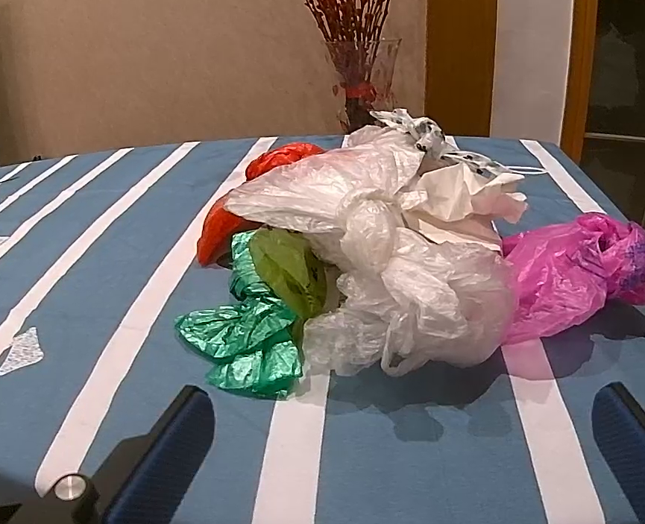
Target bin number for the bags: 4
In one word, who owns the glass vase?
Unknown
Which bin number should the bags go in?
The bags should go in bin number 4.
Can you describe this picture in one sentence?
A pile of crumpled plastic bags in several colours sits on a table with a blue and white striped cloth, with a glass vase behind it and gripper fingers in the foreground.
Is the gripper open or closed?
It is open.
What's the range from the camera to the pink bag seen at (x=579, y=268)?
Around 26.0 cm.
